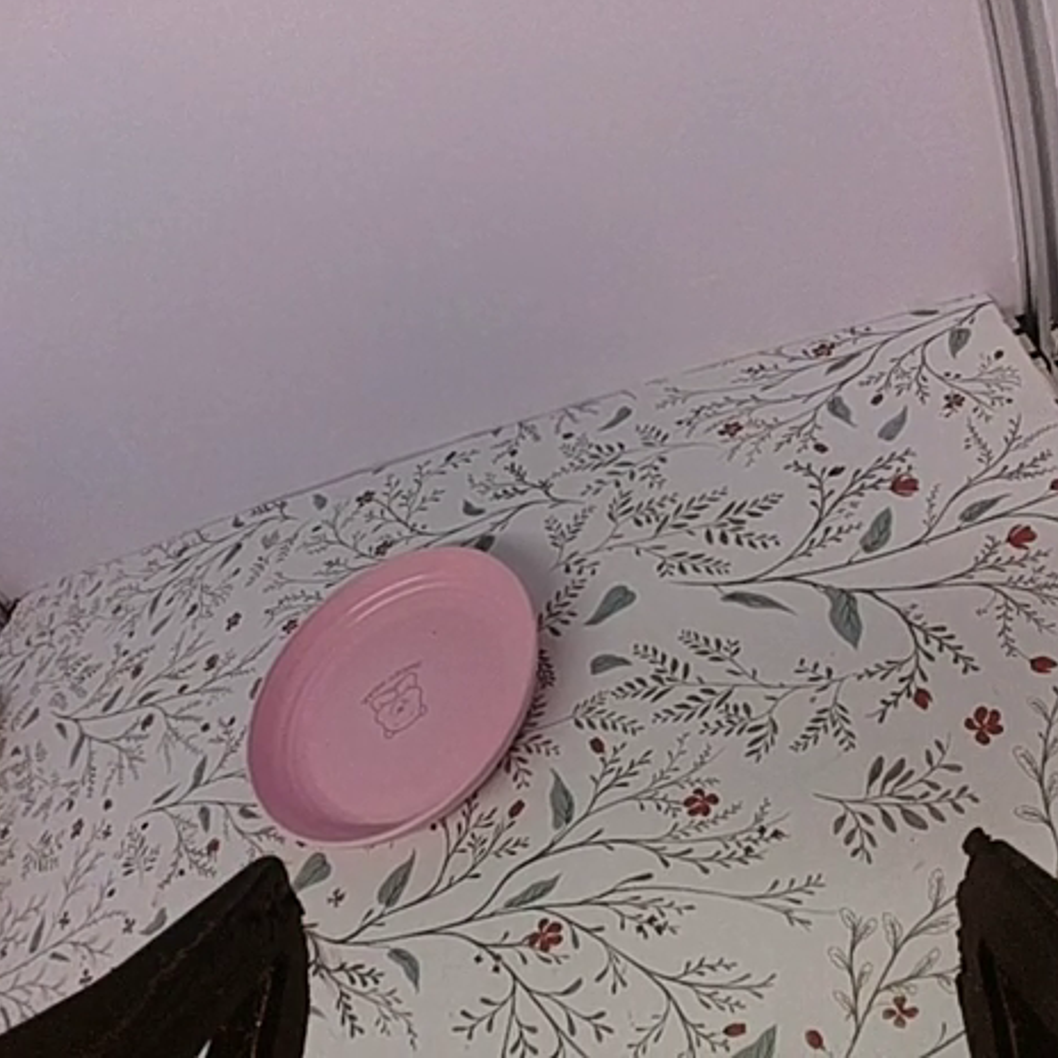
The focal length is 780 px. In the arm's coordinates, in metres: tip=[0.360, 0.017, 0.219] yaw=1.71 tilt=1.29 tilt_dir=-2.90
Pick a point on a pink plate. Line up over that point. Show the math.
Pink plate: pixel (397, 694)
Spot straight below the gripper: (836, 1054)
Error right in the picture ≈ -0.215 m
Error up in the picture ≈ 0.214 m
Picture right, in the arm's axes = (cos(yaw), sin(yaw)) = (cos(1.71), sin(1.71)) = (-0.139, 0.990)
Picture up, in the arm's axes = (-sin(yaw), cos(yaw)) = (-0.990, -0.139)
Move = error right · picture right + error up · picture up = -0.215 · (-0.139, 0.990) + 0.214 · (-0.990, -0.139) = (-0.182, -0.243) m
Goal = tip + move = (0.360, 0.017) + (-0.182, -0.243) = (0.178, -0.226) m
Length of the move = √((-0.182)² + (-0.243)²) = 0.304 m
Lined up before the move (within 0.02 m)? 0.304 ≥ 0.02, so no
